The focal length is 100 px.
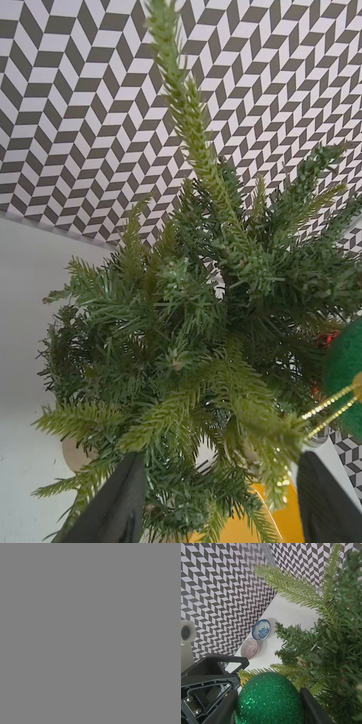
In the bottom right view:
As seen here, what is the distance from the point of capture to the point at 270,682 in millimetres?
73

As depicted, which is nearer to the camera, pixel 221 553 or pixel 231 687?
pixel 231 687

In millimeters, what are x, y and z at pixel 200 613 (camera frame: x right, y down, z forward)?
(-360, -95, 474)

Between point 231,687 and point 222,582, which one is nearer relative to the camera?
point 231,687

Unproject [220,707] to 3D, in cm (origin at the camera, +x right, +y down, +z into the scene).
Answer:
(-3.5, 4.8, 6.4)

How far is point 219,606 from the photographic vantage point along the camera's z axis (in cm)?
53.1

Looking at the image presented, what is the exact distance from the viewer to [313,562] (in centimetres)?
51.9

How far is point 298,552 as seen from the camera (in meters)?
0.522

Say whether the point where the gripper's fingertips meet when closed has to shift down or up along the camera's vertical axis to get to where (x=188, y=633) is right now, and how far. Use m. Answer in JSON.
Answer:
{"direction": "up", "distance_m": 0.053}

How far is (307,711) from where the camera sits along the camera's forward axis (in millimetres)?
77

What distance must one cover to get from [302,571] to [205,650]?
0.701 meters

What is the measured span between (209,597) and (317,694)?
56.2 centimetres

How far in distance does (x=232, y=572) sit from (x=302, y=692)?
604mm

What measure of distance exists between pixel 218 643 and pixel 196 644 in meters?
0.123

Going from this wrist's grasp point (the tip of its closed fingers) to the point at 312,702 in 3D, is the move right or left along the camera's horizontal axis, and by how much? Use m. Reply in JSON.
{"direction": "right", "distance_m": 0.036}

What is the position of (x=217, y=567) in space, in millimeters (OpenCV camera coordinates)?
(-261, -295, 462)

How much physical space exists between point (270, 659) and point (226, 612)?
0.362 m

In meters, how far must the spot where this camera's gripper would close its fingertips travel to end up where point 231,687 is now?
0.073

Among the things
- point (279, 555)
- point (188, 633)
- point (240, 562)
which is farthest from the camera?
point (279, 555)

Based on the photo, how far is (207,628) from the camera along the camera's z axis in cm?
52.4

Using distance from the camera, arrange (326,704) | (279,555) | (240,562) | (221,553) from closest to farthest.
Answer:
(326,704) < (221,553) < (240,562) < (279,555)

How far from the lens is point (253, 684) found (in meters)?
0.074

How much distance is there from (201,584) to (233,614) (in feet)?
0.728

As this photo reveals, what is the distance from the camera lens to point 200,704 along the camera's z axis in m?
0.130

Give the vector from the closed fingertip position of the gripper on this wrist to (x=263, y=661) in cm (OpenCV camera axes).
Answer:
(-3.6, 8.2, 43.1)

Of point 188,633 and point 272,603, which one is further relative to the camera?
point 272,603

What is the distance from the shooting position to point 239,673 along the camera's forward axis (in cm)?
15.0
